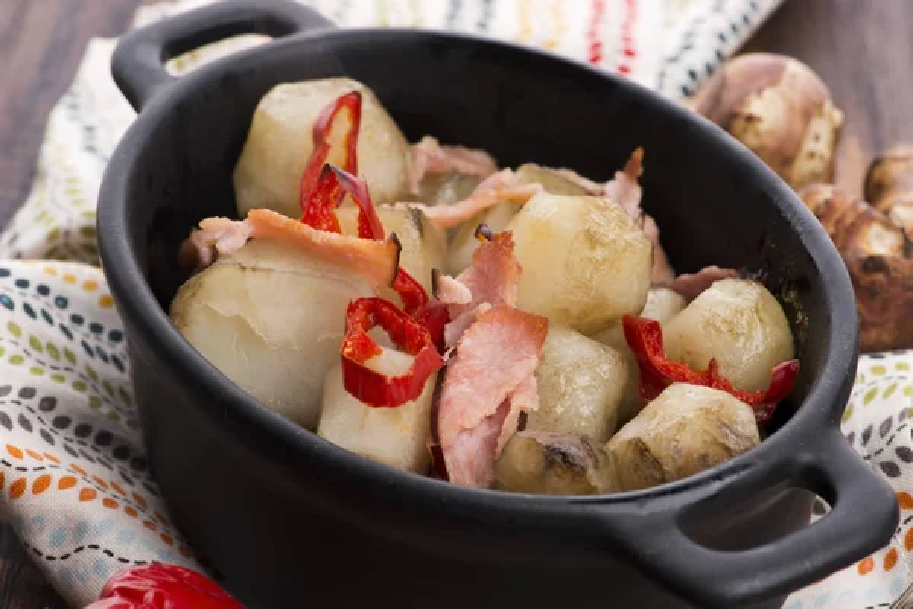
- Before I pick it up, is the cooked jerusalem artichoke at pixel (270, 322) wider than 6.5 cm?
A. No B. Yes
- A
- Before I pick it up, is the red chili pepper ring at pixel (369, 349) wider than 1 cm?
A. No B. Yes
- B
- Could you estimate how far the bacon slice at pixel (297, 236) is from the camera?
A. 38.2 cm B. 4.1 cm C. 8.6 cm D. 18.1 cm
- A
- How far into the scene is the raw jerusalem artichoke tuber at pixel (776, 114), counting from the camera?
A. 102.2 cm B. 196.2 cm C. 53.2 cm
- C
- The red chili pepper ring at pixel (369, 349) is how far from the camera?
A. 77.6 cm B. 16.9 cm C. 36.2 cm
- C
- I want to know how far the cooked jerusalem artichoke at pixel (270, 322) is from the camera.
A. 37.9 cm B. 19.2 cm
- A
